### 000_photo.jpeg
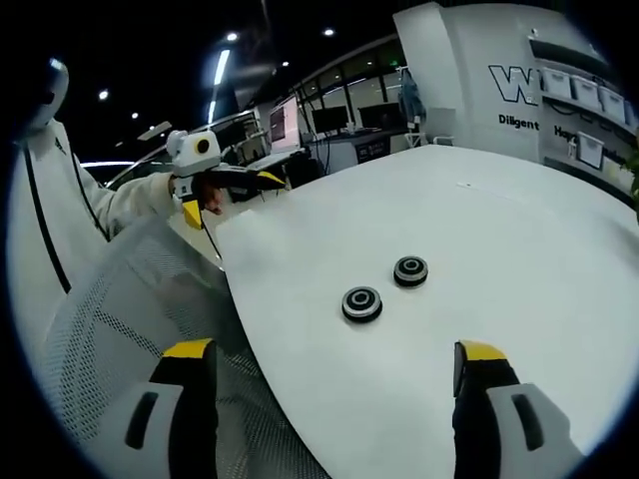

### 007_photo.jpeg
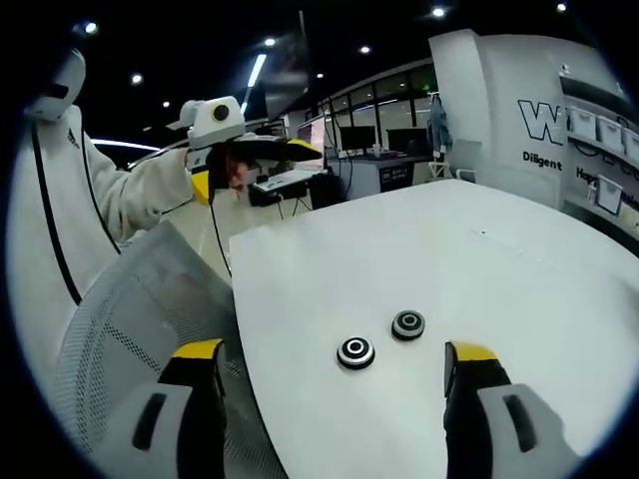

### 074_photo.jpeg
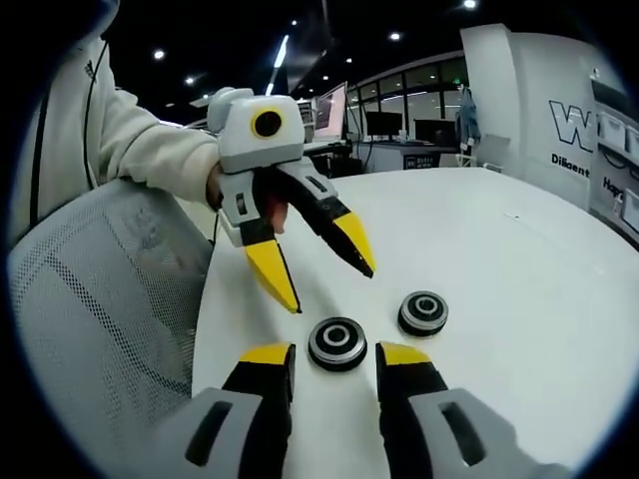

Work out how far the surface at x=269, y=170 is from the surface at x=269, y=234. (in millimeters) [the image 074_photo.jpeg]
74 mm
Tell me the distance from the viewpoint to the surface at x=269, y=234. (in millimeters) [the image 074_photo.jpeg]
133 mm
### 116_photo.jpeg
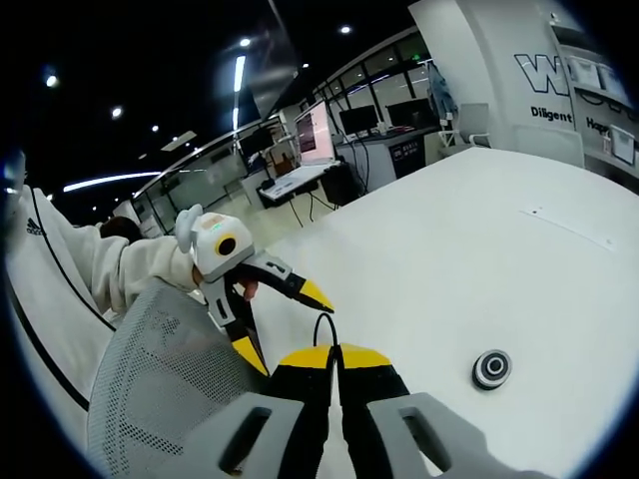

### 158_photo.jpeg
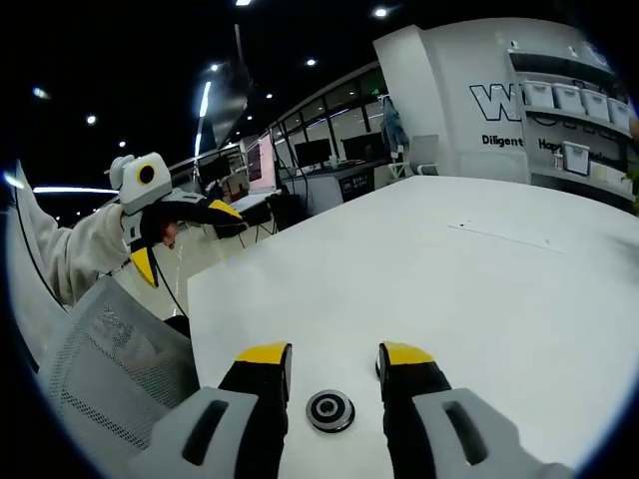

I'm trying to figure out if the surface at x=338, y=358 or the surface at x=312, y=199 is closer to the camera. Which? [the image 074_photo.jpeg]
the surface at x=338, y=358
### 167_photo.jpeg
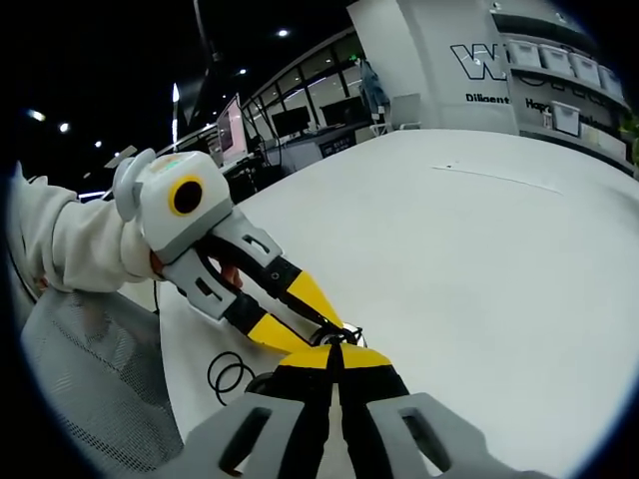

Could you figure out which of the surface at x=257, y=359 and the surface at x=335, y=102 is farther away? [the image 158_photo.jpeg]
the surface at x=335, y=102
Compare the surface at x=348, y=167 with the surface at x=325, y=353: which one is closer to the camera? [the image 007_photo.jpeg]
the surface at x=325, y=353
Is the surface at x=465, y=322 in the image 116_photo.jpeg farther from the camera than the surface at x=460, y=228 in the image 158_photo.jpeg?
no
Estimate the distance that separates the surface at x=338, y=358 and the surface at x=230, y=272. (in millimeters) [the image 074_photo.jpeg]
197 mm
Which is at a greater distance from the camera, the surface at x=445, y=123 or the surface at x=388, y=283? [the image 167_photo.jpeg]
the surface at x=445, y=123
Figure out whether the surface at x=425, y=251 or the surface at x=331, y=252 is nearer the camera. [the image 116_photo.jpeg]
the surface at x=425, y=251
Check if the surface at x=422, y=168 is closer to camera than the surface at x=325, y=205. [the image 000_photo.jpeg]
no
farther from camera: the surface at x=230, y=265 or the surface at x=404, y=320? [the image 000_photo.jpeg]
the surface at x=230, y=265
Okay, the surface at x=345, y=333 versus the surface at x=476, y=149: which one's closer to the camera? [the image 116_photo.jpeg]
the surface at x=345, y=333
